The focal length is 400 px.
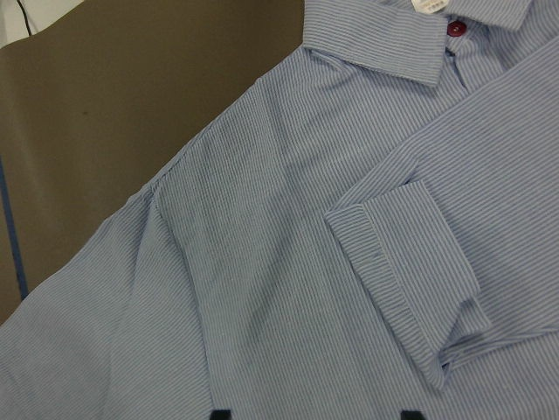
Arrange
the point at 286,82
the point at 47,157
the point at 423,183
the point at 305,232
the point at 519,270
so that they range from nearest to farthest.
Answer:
1. the point at 519,270
2. the point at 423,183
3. the point at 305,232
4. the point at 286,82
5. the point at 47,157

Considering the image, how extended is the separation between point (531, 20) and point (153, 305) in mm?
348

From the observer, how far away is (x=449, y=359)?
245 millimetres

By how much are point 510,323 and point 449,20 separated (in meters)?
0.205

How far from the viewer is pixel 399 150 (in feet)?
0.916

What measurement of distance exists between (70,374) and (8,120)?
0.270m

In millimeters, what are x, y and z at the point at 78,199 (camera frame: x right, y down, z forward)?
(-190, -8, 379)

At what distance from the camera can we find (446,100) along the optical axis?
0.910 ft

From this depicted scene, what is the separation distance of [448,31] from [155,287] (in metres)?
0.297

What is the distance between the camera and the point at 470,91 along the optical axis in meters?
0.272

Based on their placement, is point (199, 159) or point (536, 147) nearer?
point (536, 147)

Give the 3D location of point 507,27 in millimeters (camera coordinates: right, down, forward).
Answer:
(143, -114, 254)

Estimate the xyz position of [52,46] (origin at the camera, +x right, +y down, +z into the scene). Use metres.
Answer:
(-0.236, -0.168, 0.417)

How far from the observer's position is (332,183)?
0.966 ft

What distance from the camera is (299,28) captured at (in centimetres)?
32.5

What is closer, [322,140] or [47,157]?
[322,140]

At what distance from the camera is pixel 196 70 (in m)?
0.353

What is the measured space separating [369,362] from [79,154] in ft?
1.038

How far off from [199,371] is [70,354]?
131mm

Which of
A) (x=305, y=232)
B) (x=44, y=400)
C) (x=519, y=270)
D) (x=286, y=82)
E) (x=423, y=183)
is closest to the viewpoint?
(x=519, y=270)

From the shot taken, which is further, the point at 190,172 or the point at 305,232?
the point at 190,172

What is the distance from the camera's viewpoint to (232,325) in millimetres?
304

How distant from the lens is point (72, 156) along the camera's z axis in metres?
0.388
